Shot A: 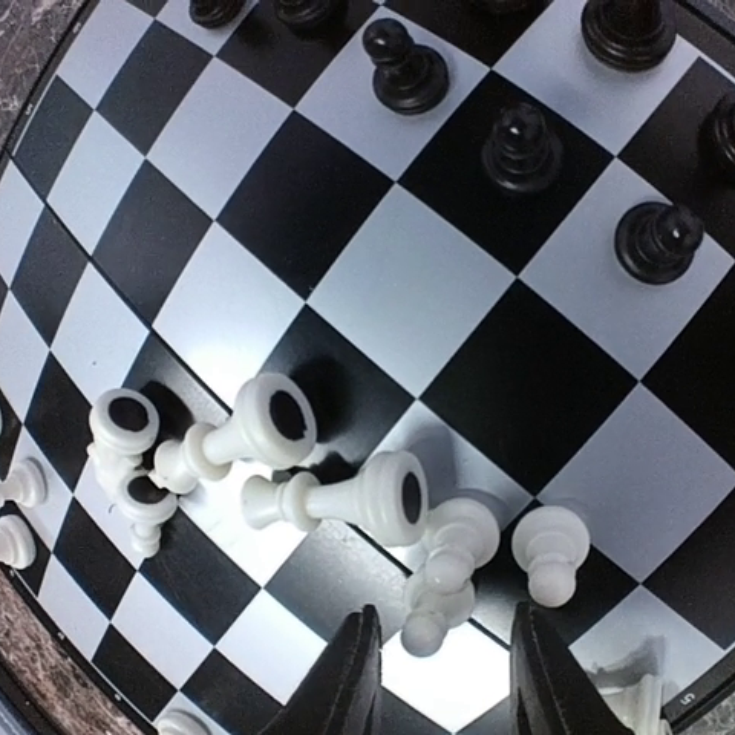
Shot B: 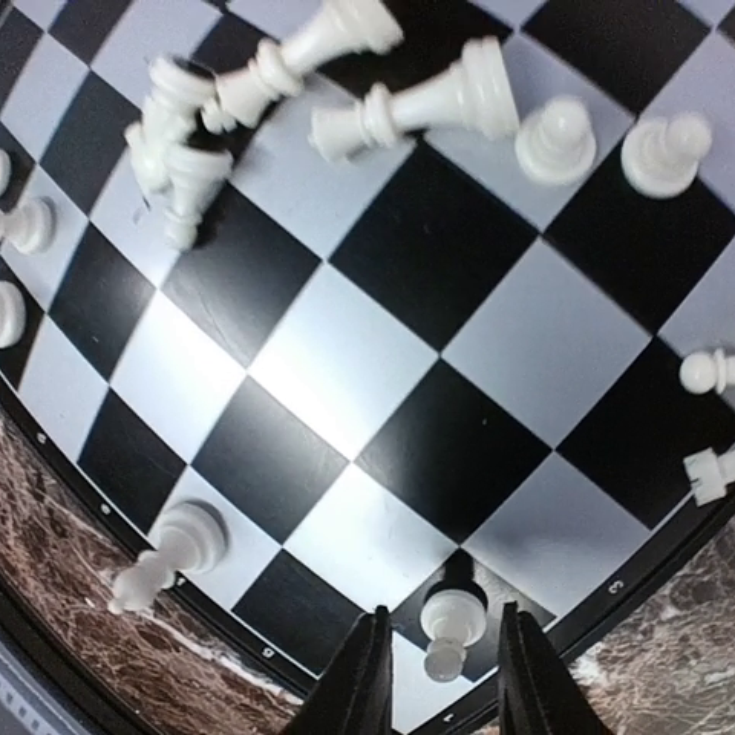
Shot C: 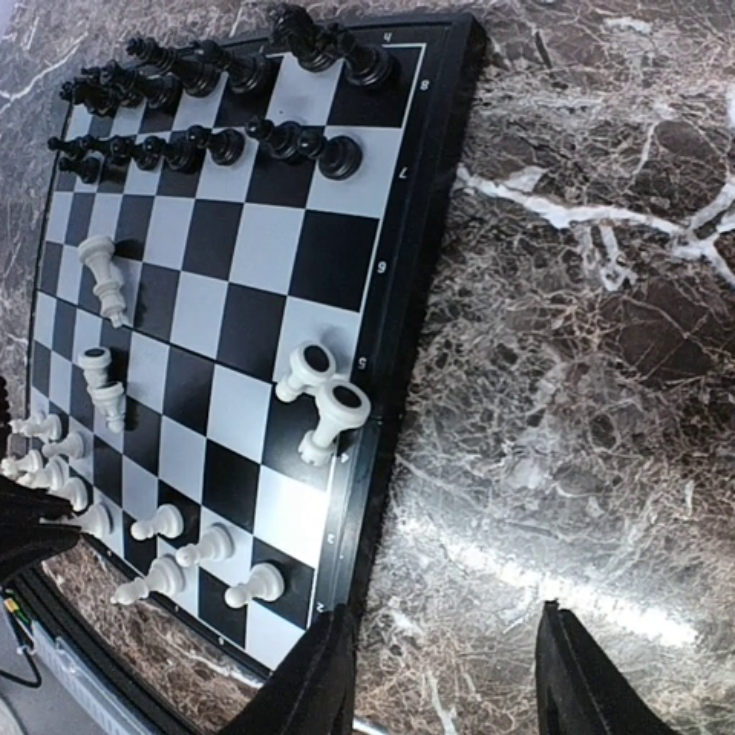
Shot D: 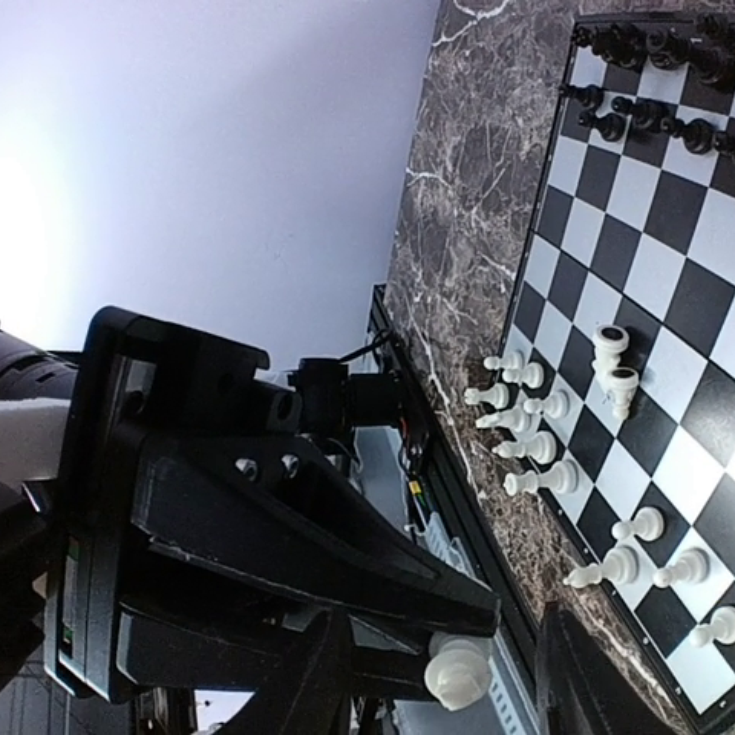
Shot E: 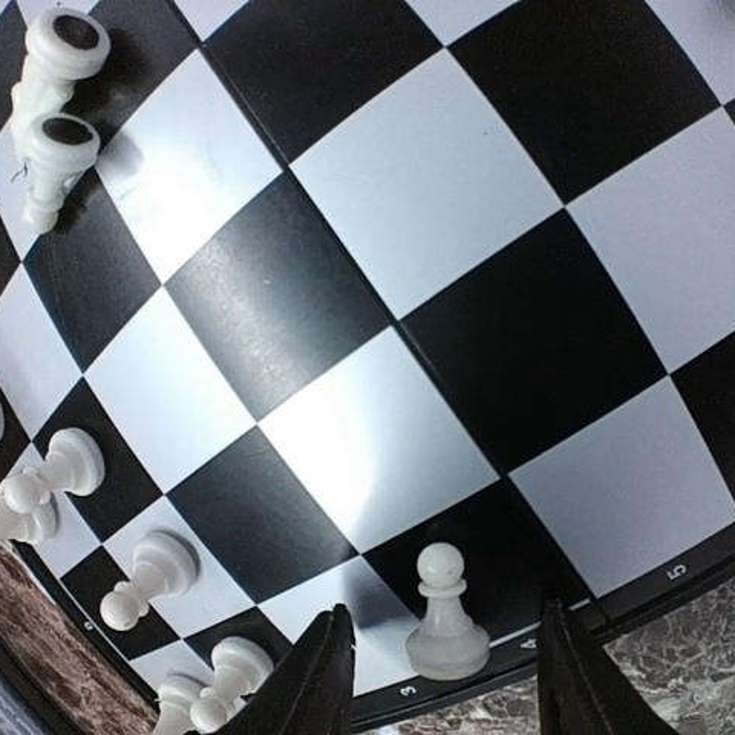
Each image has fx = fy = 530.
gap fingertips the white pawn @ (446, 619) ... 0.5 cm
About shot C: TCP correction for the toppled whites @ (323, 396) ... Left: 3.7 cm / up: 1.2 cm
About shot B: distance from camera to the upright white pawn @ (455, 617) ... 11.3 cm
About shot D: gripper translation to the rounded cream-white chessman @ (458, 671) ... Right: 0.3 cm / down: 0.2 cm / back: 0.8 cm
